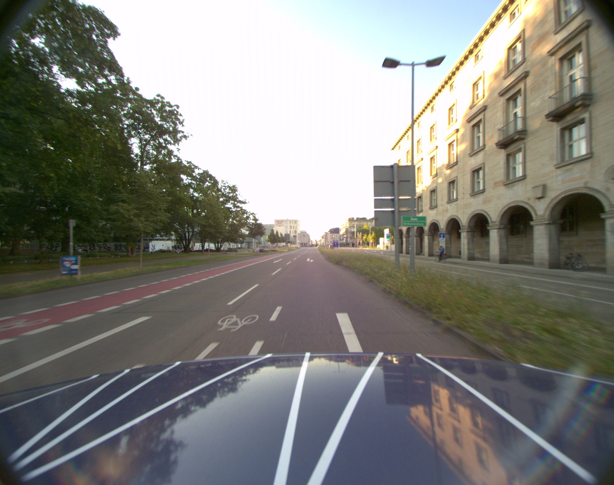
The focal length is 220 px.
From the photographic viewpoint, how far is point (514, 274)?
1309 cm

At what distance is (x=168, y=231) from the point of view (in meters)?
24.7

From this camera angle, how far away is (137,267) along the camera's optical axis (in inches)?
630

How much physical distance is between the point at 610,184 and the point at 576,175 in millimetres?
1639

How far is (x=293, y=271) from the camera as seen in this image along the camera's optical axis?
13534 mm

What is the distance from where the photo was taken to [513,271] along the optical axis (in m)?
14.3

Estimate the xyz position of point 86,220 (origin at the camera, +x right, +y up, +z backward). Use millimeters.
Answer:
(-16952, 1855, -16451)

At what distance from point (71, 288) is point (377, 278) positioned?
12.9 meters

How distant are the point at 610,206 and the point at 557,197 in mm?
2525

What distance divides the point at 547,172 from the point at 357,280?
15.2 m

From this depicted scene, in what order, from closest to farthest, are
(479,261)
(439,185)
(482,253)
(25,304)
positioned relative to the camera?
(25,304) < (479,261) < (482,253) < (439,185)

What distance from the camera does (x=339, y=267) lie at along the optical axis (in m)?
14.8

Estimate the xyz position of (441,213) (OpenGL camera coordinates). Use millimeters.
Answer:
(15792, 3747, -25458)

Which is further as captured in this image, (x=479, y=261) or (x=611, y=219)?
(x=479, y=261)

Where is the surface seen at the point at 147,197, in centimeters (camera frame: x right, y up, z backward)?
(-1078, 315, -1447)

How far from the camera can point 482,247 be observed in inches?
936

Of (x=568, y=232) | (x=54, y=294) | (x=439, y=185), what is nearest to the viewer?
(x=54, y=294)

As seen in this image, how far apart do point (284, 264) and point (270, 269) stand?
13.0 ft

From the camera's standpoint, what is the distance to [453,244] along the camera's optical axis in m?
28.9

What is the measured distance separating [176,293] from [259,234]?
35021mm

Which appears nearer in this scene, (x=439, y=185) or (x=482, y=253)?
(x=482, y=253)

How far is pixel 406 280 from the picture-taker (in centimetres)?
756

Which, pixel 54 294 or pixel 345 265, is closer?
pixel 54 294
